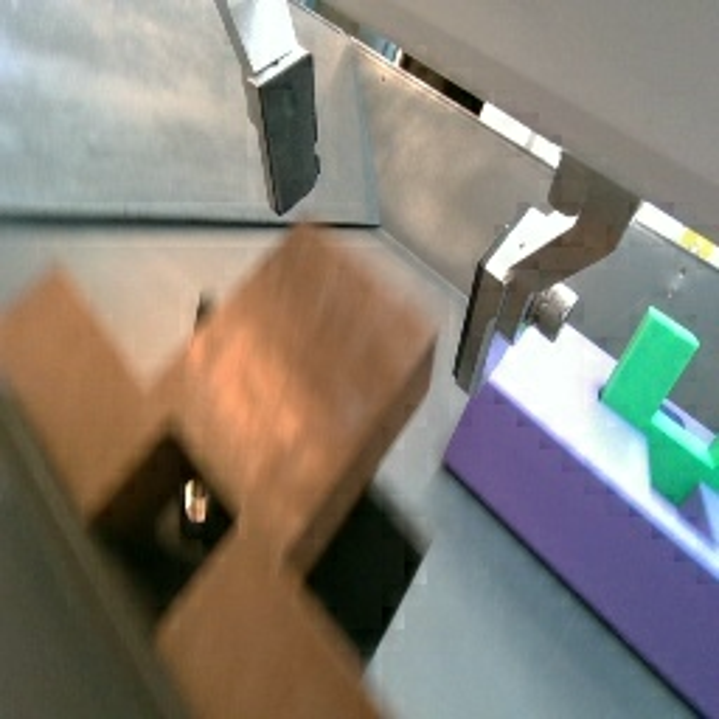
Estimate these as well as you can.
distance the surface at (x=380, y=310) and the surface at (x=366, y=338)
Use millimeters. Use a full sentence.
The estimated distance from the surface at (x=366, y=338) to the surface at (x=380, y=310) is 9 mm.
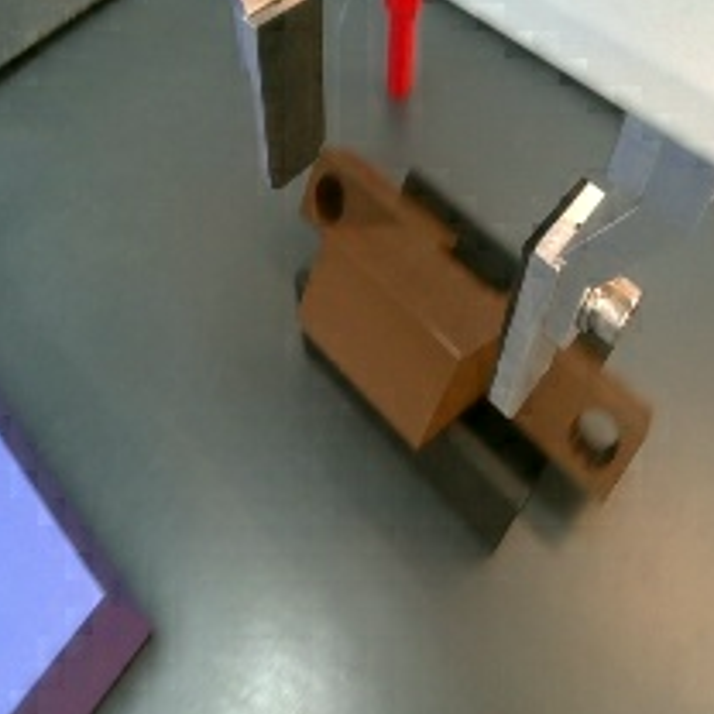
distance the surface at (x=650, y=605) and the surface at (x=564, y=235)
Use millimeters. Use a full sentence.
The estimated distance from the surface at (x=564, y=235) to the surface at (x=650, y=605) is 182 mm.
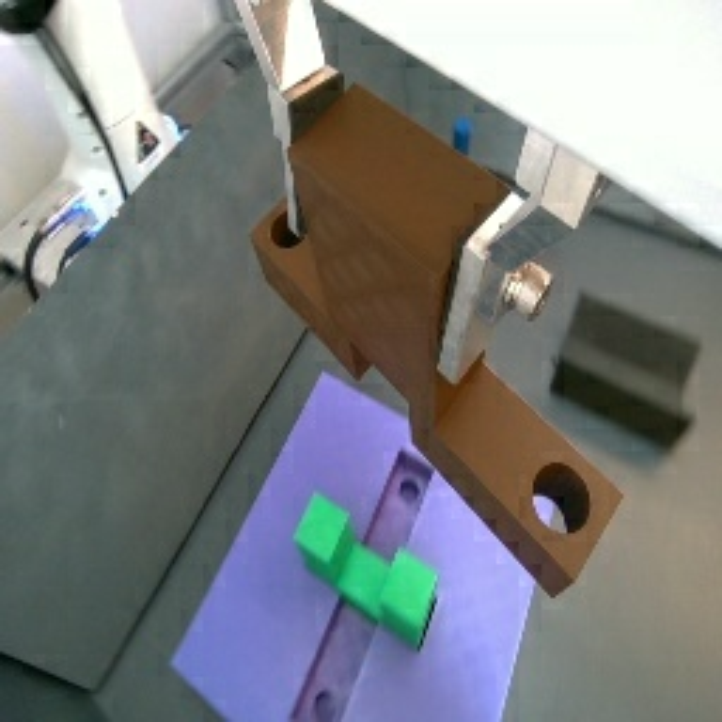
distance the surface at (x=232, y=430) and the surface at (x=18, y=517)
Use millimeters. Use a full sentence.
The estimated distance from the surface at (x=18, y=517) to the surface at (x=232, y=430) is 190 mm.
